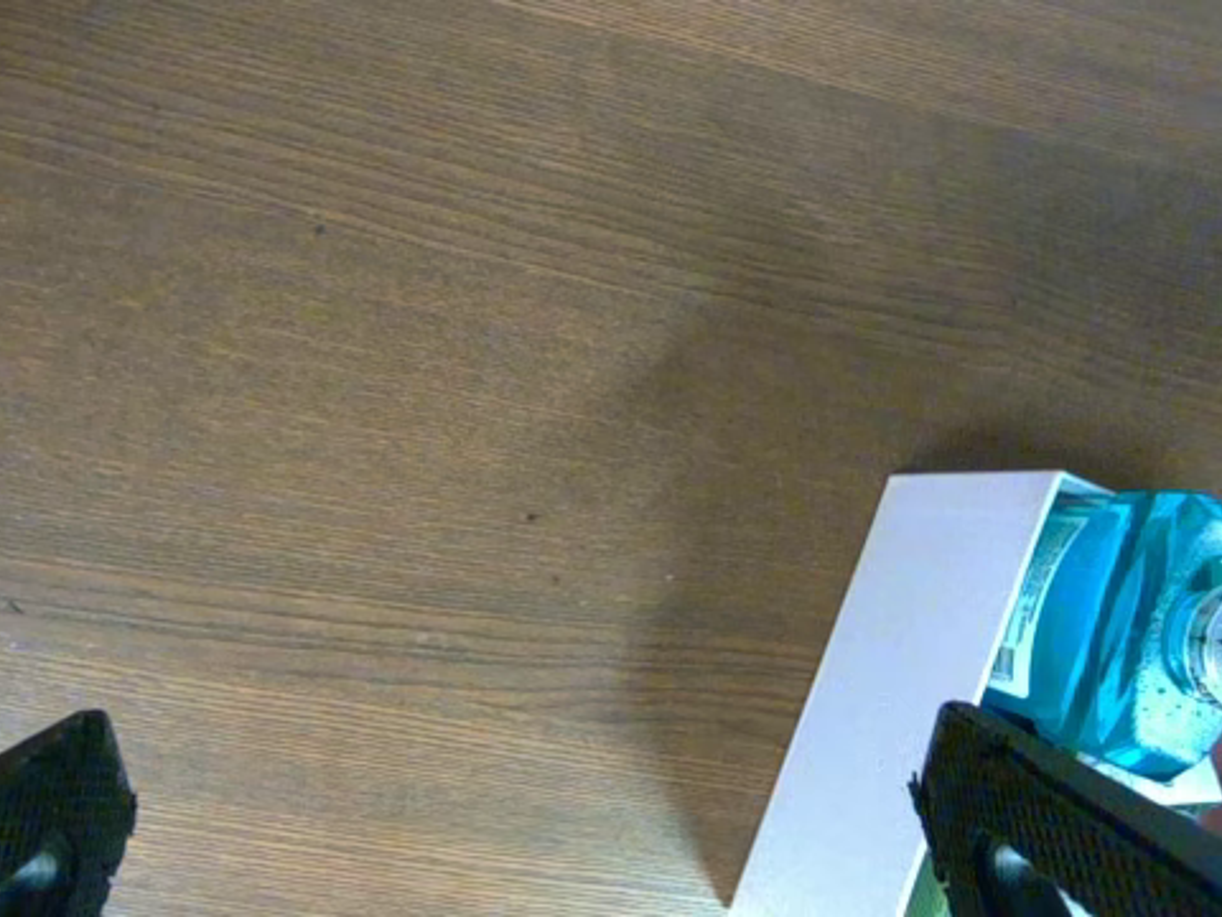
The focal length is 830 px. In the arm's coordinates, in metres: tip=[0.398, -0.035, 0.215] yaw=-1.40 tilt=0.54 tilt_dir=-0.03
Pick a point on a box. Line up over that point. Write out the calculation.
Box: at (838, 852)
Where the gripper would land: (457, 586)
Gap right in the picture: about 0.132 m
Gap up in the picture: about -0.087 m
Picture right, in the arm's axes = (cos(yaw), sin(yaw)) = (cos(-1.40), sin(-1.40)) = (0.170, -0.985)
Picture up, in the arm's axes = (-sin(yaw), cos(yaw)) = (0.985, 0.170)
Move = gap right * picture right + gap up * picture up = 0.132 * (0.170, -0.985) + (-0.087) * (0.985, 0.170) = (-0.063, -0.145) m
New position = tip + move = (0.398, -0.035) + (-0.063, -0.145) = (0.335, -0.180) m
Distance to move = sqrt((-0.063)^2 + (-0.145)^2) = 0.158 m
Already lined up (within 0.02 m)? 0.158 >= 0.02, so no
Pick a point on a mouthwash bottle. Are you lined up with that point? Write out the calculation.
Mouthwash bottle: at (1159, 645)
Where the gripper would land: (457, 586)
Gap right in the picture: about 0.172 m
Gap up in the picture: about -0.002 m
Picture right, in the arm's axes = (cos(yaw), sin(yaw)) = (cos(-1.40), sin(-1.40)) = (0.170, -0.985)
Picture up, in the arm's axes = (-sin(yaw), cos(yaw)) = (0.985, 0.170)
Move = gap right * picture right + gap up * picture up = 0.172 * (0.170, -0.985) + (-0.002) * (0.985, 0.170) = (0.027, -0.170) m
New position = tip + move = (0.398, -0.035) + (0.027, -0.170) = (0.425, -0.205) m
Distance to move = sqrt(0.027^2 + (-0.170)^2) = 0.172 m
Lined up (within 0.02 m)? 0.172 >= 0.02, so no
